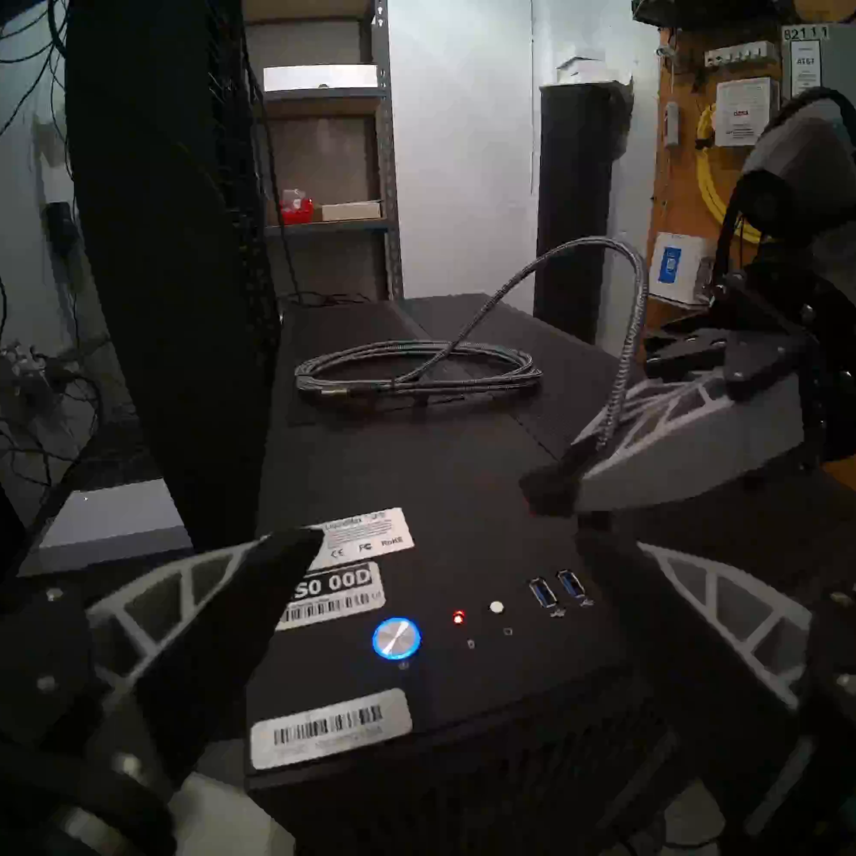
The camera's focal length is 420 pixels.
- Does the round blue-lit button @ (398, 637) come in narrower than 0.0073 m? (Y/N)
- N.
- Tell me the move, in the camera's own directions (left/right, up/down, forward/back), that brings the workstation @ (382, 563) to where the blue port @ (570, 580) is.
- 0.081 m to the right; 0.004 m down; 0.011 m back.
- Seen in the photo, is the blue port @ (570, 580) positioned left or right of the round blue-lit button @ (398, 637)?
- Right.
